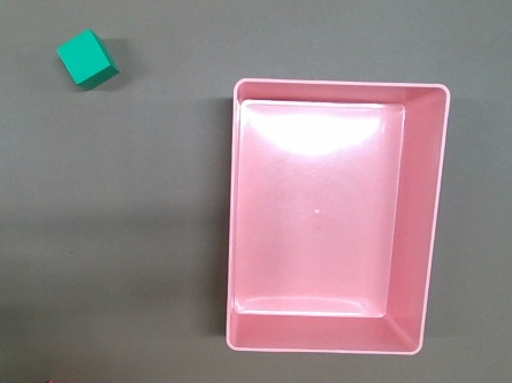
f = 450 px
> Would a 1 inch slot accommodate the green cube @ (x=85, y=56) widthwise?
no
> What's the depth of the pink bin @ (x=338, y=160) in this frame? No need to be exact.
60 centimetres
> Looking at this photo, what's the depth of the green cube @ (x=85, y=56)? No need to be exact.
54 centimetres
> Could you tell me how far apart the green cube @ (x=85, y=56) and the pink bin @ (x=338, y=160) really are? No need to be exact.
35 centimetres
